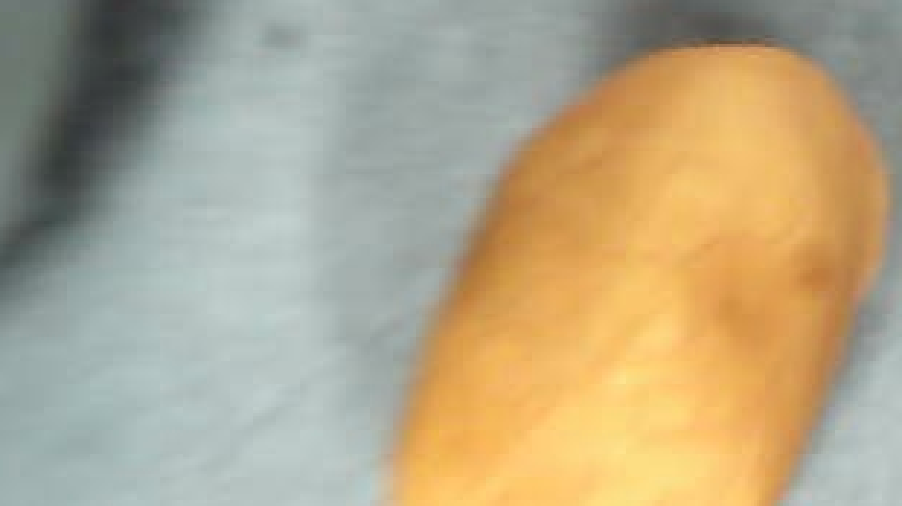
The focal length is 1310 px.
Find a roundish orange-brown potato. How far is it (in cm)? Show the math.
Location: (638, 335)
Edge pixels: (457, 277), (806, 437)
Span in the image = √((806 - 457)² + (437 - 277)²) = 384 px
Real span ≈ 5.1 cm
Distance from the camera = focal length × real span / span in the image = 1310 × 5.1 / 384 = 17.4 cm
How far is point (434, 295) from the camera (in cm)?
22.5
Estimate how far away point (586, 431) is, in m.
0.165
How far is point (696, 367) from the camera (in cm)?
16.2
